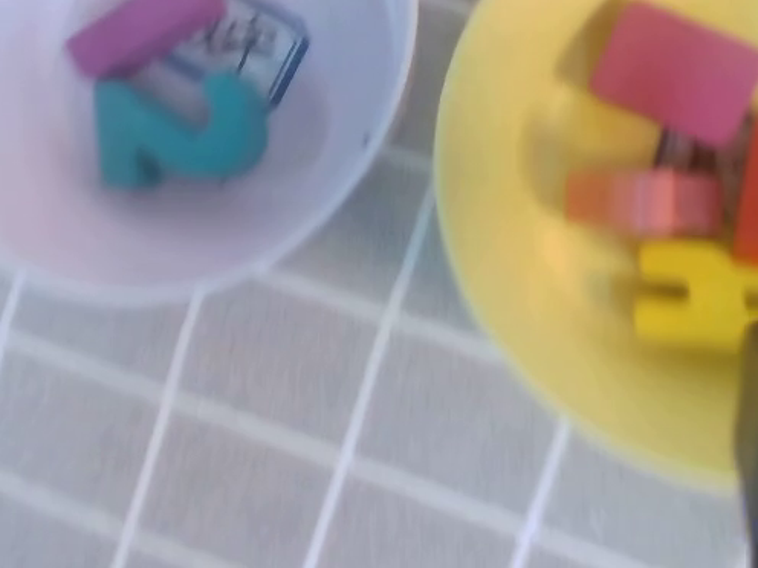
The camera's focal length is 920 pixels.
How much is the width of the pinkish-red rectangle?
(a) 2.2 cm
(b) 4.1 cm
(c) 1.2 cm
a
How far does the camera sit from the pinkish-red rectangle?
(a) 19.7 cm
(b) 13.9 cm
(c) 9.8 cm
a
